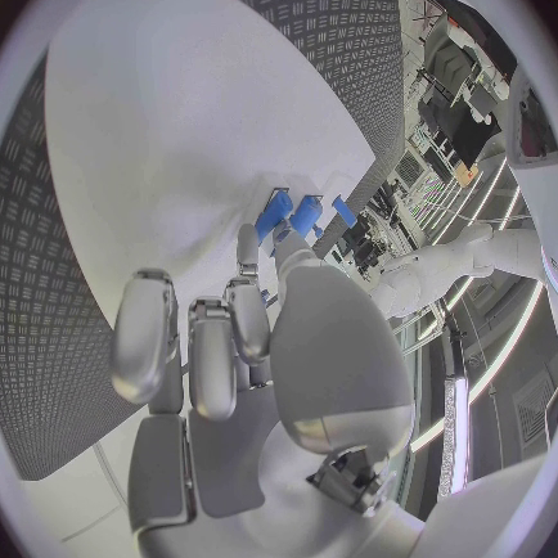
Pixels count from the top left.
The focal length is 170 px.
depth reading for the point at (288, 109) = 0.08 m.
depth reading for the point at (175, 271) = 0.11 m.
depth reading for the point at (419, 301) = 0.31 m.
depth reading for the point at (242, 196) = 0.11 m.
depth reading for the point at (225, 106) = 0.06 m.
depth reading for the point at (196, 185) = 0.08 m.
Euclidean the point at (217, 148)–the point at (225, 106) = 0.02 m.
